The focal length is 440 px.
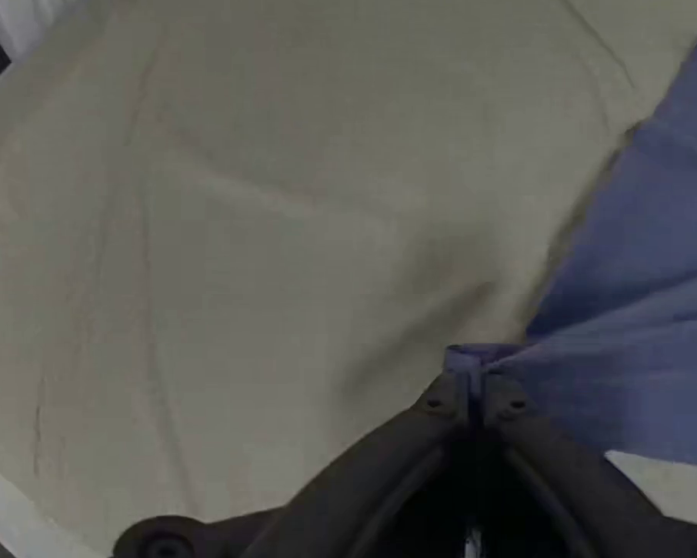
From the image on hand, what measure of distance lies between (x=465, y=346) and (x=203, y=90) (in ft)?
0.97

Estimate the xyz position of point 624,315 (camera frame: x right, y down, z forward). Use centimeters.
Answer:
(12.7, 2.2, 17.7)

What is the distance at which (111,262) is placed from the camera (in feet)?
0.89

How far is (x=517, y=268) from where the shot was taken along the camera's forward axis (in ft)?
0.67

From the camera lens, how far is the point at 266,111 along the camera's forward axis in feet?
1.00

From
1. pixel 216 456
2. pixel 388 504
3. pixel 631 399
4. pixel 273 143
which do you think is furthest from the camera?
pixel 273 143

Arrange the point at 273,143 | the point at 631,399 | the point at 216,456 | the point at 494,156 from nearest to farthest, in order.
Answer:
the point at 631,399 → the point at 216,456 → the point at 494,156 → the point at 273,143

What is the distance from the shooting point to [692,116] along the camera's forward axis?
217 millimetres

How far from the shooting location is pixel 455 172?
0.24 metres

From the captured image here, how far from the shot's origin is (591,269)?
7.61 inches

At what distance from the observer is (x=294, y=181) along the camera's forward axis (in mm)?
266

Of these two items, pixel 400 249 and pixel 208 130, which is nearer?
pixel 400 249

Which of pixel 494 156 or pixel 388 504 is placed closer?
pixel 388 504

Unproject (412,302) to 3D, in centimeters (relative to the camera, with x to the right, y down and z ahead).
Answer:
(3.1, 1.2, 21.0)

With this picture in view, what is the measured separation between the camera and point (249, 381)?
0.21 m

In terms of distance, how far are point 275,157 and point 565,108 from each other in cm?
19.7

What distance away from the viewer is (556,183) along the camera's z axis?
0.22m

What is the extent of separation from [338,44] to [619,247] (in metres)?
0.28

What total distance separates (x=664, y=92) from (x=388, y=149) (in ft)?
0.69

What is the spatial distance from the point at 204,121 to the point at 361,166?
14.6cm

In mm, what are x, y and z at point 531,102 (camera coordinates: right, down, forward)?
(119, -117, 256)

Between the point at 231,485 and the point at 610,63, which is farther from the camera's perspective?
the point at 610,63

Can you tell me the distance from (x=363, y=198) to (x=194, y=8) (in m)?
0.39
